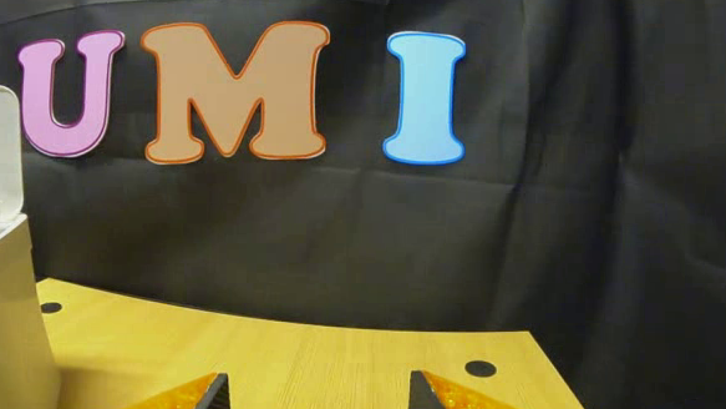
Tell me the distance from the viewpoint to the spot at (x=627, y=137). Report lengths in mm. Roughly is fine.

About 743 mm

Tell me the distance from the viewpoint to the spot at (x=54, y=349). Report lengths in mm. Roughly is fine.

About 485 mm

Tell me the distance from the viewpoint to the wooden table at (x=326, y=393). Report lengths in mm. Roughly is fine.

About 512 mm

Tell me the distance from the viewpoint to the spot at (x=651, y=185). Report lengths in mm. Roughly is fine.

About 693 mm

Tell me the distance from the viewpoint to the spot at (x=634, y=321). Report lengths in mm. Roughly is fine.

About 698 mm

Tell me the distance from the viewpoint to the spot at (x=473, y=45). Report lengths in mm. Roughly is fine.

About 709 mm

Could you work out the distance between the spot at (x=54, y=349) and the spot at (x=395, y=181)? Report lengths in mm. Roughly is fine.

About 688 mm

